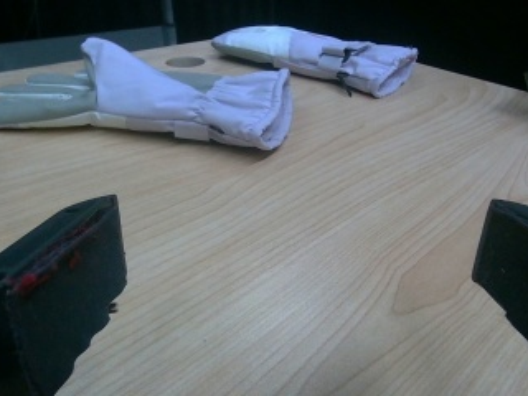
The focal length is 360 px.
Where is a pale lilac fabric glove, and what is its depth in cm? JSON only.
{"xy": [372, 66], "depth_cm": 36.4}
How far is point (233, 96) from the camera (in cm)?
28.2
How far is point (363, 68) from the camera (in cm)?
36.3
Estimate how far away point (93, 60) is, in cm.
29.4
